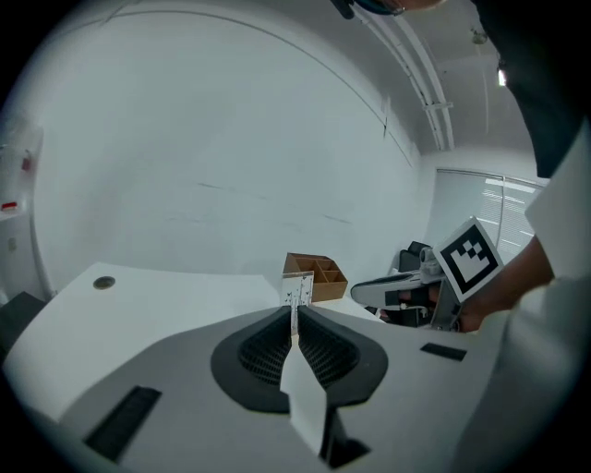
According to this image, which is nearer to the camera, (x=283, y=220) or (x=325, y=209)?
(x=283, y=220)

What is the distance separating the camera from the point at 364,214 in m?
1.14

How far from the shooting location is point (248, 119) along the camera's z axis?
53.5 centimetres

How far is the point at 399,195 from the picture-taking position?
144.9 cm

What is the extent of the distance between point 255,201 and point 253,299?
462 mm

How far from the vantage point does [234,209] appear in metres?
0.62

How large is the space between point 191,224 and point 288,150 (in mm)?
607

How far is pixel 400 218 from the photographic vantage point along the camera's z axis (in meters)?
1.60

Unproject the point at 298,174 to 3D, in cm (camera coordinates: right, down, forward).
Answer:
(1.8, -35.6, 74.2)

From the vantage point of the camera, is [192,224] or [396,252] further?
[396,252]

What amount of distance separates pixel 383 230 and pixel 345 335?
1.64 meters

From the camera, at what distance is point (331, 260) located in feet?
1.90

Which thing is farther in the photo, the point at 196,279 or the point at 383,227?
the point at 383,227

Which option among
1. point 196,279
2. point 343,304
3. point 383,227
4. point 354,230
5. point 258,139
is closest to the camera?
point 196,279

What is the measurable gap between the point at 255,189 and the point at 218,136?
12.04 inches

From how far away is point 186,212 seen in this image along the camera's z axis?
0.51 meters

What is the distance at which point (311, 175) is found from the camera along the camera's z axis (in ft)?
2.57

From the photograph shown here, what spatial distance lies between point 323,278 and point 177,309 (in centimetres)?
43.9

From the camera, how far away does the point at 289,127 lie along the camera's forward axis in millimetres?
642

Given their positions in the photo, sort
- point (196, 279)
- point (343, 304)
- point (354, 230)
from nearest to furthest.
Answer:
point (196, 279) → point (343, 304) → point (354, 230)

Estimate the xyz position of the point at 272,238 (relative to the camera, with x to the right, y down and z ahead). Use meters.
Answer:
(-0.124, 0.007, 0.760)

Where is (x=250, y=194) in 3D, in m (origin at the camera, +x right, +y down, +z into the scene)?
(-0.217, -0.209, 0.643)

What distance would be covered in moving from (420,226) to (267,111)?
321.7 centimetres
